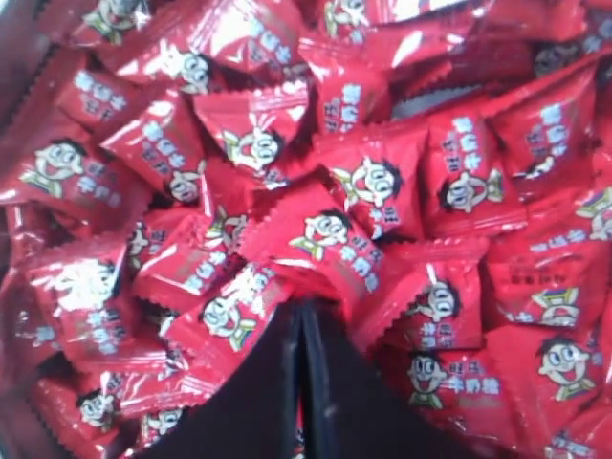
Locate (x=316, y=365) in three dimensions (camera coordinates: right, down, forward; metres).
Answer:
(0.002, 0.028, 0.085)

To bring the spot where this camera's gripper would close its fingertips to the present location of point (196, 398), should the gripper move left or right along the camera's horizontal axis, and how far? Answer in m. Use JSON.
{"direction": "left", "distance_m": 0.032}

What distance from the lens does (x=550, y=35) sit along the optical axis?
0.346ft

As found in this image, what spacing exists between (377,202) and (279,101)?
37 mm

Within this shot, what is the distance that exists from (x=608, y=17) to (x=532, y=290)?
0.066 metres

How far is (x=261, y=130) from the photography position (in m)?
0.126

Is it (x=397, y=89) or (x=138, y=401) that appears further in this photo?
(x=138, y=401)

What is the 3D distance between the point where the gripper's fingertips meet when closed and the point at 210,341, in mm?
28

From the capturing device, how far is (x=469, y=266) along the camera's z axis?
129 millimetres

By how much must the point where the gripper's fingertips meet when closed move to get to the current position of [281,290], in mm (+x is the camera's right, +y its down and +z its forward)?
(-6, -10, 5)

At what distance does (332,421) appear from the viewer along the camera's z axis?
0.222 ft

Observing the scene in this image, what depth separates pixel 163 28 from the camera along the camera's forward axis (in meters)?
0.124

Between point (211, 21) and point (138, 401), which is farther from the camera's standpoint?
point (138, 401)

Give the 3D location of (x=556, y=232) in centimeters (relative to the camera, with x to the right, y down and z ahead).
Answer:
(6.7, 0.6, 12.6)

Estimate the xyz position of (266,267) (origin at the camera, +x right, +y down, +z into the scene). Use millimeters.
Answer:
(-10, 16, 126)

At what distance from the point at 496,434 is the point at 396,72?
0.332 ft

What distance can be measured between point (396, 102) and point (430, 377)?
7.6 centimetres

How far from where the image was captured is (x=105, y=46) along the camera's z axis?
0.125 m

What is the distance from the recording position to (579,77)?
0.110 m

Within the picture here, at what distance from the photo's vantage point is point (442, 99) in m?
0.128

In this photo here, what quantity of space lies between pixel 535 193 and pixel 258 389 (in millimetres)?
97

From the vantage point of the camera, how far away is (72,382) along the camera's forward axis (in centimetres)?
14.6

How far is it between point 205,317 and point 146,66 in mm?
69

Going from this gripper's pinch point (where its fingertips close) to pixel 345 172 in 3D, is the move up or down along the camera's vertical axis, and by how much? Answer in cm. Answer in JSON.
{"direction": "up", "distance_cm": 4.1}
